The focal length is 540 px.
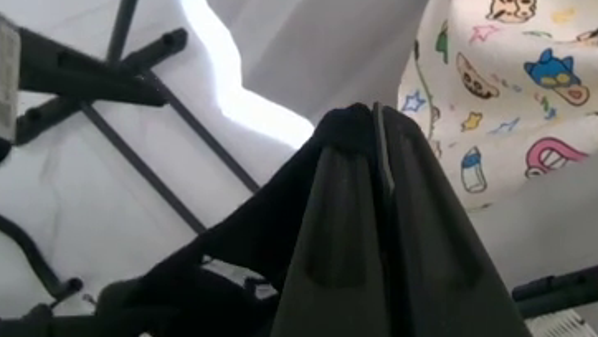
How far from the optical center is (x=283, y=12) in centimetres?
108.8

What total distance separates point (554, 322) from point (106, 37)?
925 millimetres

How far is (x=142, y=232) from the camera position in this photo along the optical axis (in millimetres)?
966

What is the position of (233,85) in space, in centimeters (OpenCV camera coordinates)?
(-13.7, -17.7, 112.6)

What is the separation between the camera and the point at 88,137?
0.973 meters

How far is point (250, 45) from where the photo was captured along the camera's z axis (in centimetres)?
114.3

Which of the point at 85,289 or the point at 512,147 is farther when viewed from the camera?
the point at 85,289

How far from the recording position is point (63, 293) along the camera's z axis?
0.884 metres

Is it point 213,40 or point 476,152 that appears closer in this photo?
point 476,152

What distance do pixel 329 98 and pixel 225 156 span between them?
25.6 centimetres

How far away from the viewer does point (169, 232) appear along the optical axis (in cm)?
98.5

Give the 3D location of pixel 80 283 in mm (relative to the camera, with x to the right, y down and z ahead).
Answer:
(-357, 187, 899)

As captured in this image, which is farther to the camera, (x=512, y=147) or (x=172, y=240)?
(x=172, y=240)

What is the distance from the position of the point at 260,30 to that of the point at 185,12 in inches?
6.46

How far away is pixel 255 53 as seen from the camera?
1.138 meters

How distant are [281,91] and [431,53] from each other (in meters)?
0.664

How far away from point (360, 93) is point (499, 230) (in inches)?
15.47

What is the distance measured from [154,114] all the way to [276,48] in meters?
0.290

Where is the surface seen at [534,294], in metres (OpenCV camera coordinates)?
(0.299, 0.160, 0.672)

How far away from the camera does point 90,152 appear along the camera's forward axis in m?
0.968

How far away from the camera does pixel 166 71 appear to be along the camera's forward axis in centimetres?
108.0
